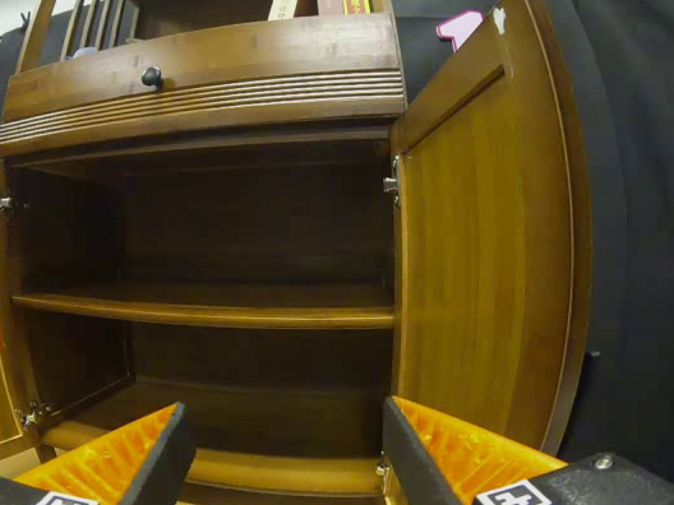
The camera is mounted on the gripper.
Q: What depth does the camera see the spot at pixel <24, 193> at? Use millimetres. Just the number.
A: 484
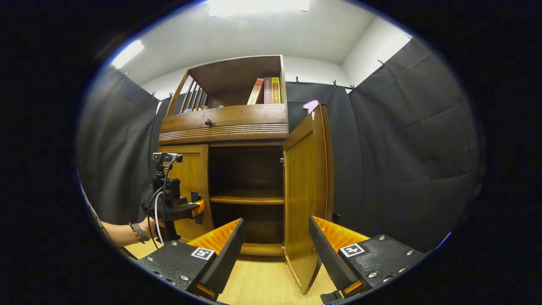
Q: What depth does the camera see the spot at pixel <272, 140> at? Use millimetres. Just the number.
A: 454
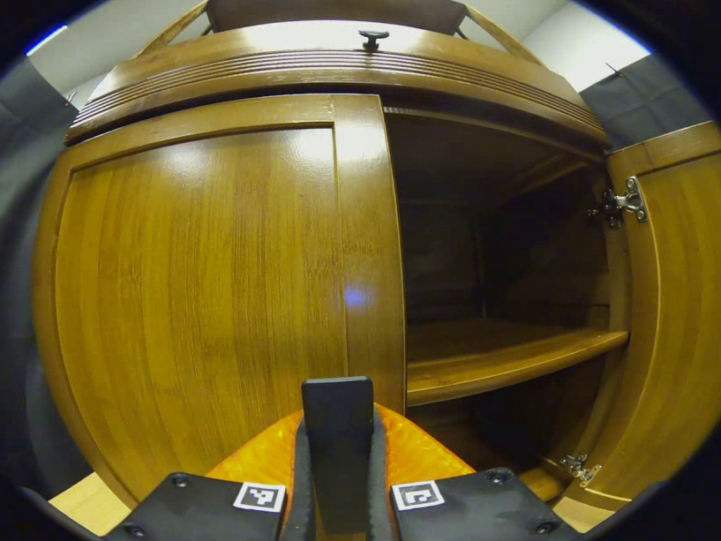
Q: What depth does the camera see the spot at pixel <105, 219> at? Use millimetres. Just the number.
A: 128
